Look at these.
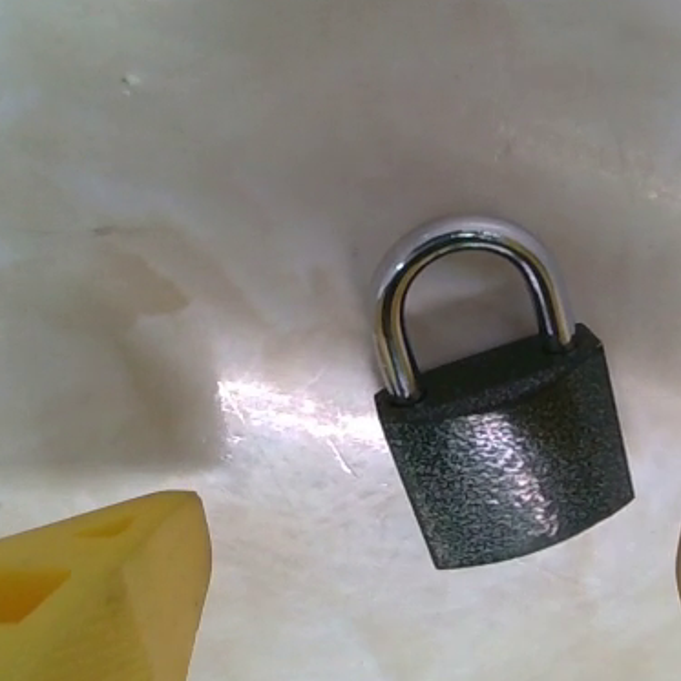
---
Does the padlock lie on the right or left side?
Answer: right
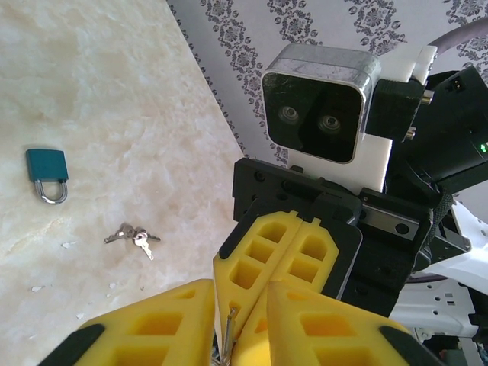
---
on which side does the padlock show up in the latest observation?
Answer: left
